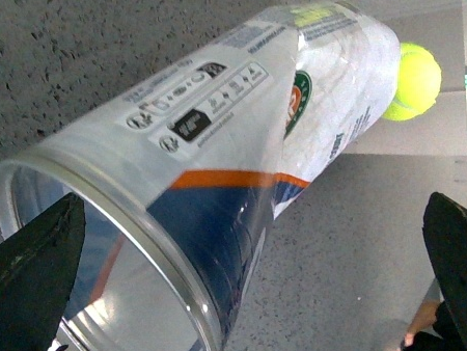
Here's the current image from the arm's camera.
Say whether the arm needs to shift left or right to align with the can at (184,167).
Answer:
Left
